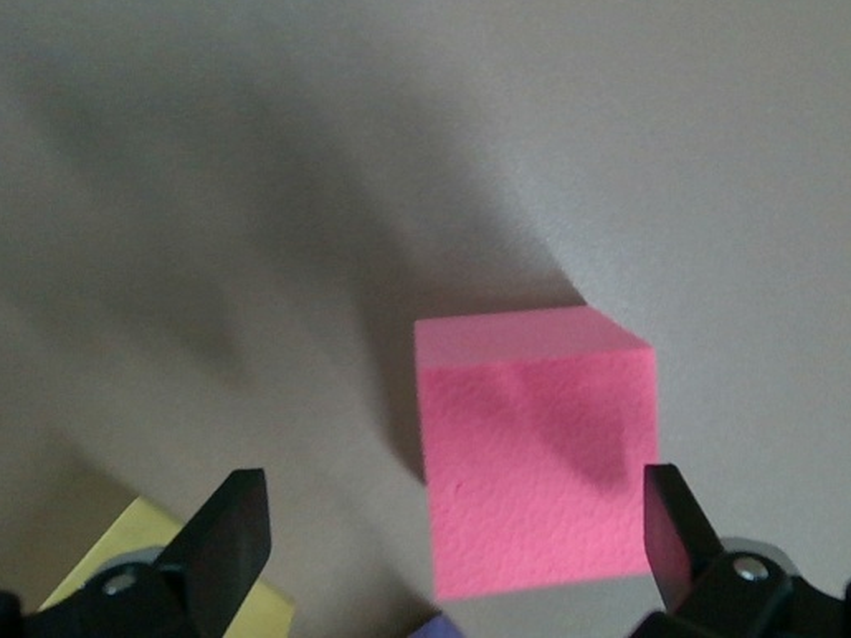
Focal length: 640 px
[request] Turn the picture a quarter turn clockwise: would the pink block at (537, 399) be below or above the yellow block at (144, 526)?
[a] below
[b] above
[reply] [a]
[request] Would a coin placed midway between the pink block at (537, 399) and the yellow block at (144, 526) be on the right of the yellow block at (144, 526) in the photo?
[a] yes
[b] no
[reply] [a]
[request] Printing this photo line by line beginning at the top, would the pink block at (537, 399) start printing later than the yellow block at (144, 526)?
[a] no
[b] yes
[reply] [a]
